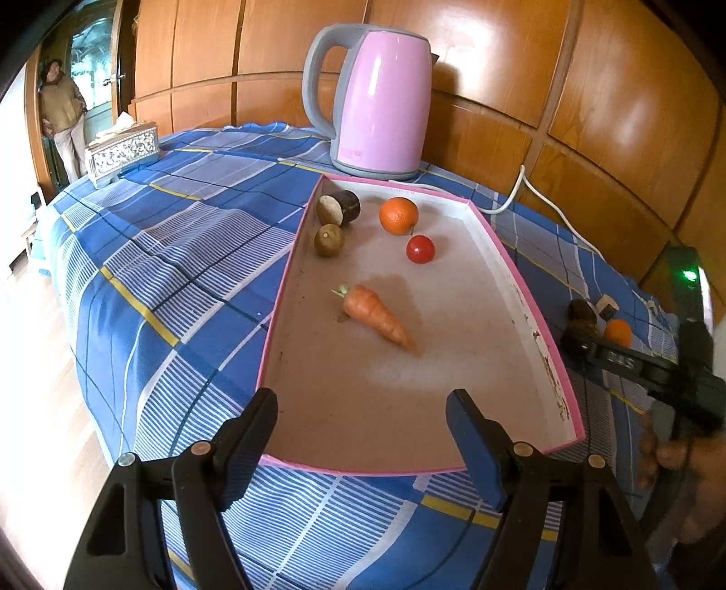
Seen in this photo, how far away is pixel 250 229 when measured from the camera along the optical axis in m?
0.26

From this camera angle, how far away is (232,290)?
0.20 m

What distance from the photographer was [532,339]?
0.630ft

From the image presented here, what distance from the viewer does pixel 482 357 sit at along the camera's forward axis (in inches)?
7.45

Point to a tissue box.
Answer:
(123, 152)

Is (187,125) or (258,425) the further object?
(187,125)

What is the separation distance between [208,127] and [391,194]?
2.356 ft

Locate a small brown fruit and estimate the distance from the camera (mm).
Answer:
(329,241), 222 mm

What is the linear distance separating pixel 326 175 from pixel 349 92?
5.82 inches

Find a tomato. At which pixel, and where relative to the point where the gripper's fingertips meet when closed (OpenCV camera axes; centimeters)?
[420,248], offset (5.2, -9.4, 10.6)

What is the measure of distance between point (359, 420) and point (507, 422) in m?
0.10

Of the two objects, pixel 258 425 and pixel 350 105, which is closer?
pixel 258 425

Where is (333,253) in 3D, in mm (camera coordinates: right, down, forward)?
(-23, -53, 229)

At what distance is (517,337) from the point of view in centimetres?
20.7

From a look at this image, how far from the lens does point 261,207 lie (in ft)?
0.94

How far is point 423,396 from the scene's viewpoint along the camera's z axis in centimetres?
16.3

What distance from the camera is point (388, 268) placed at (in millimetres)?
239

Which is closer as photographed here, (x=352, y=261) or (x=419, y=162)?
(x=352, y=261)

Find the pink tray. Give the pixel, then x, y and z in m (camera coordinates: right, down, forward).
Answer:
(536, 313), at (0.140, -0.002, 0.193)

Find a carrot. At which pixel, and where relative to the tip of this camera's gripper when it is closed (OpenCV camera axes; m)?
(377,318), offset (0.011, -0.033, 0.051)

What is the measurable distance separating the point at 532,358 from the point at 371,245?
174 millimetres

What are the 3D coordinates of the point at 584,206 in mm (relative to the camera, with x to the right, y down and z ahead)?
(451, -221, 396)
